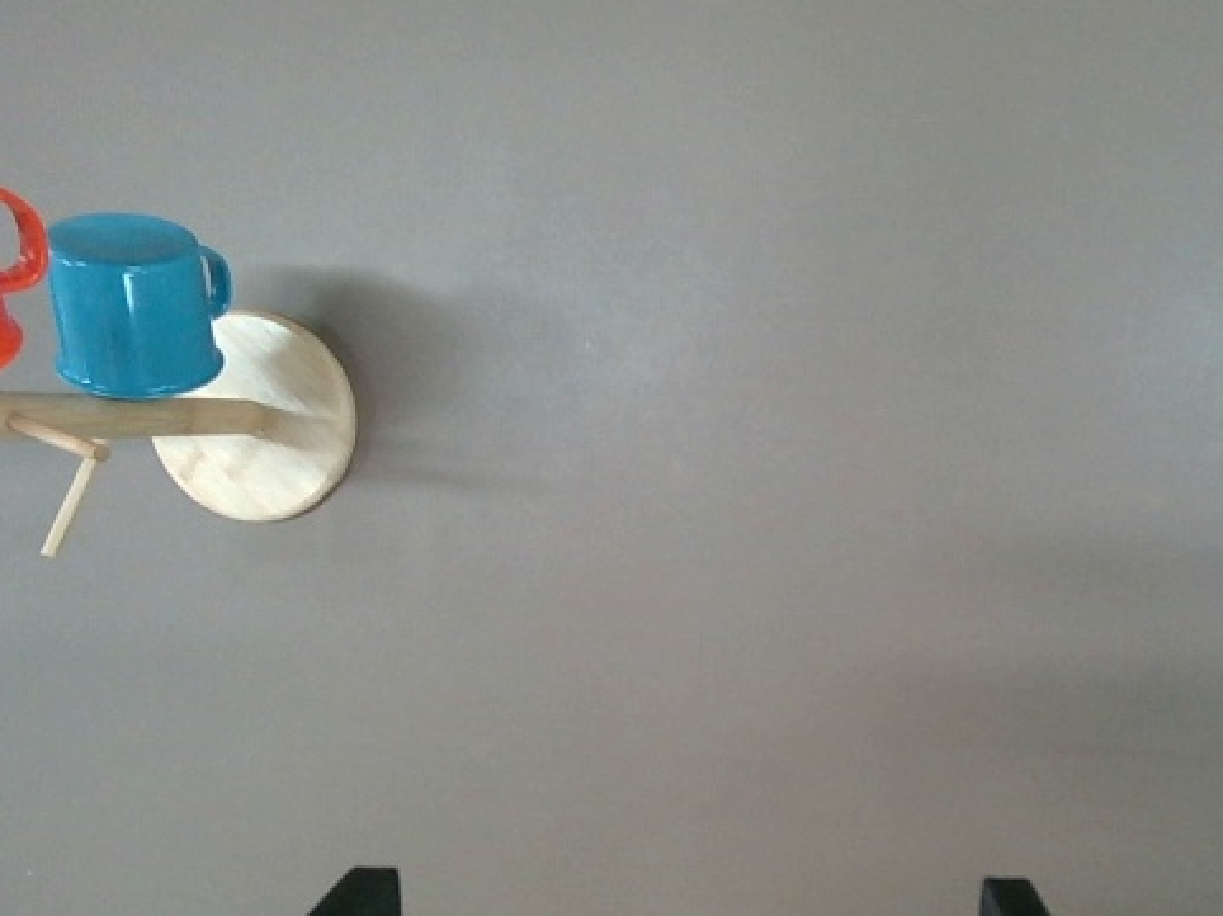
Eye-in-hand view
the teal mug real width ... 8.5 centimetres
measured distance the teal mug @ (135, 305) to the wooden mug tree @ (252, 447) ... 15.9 centimetres
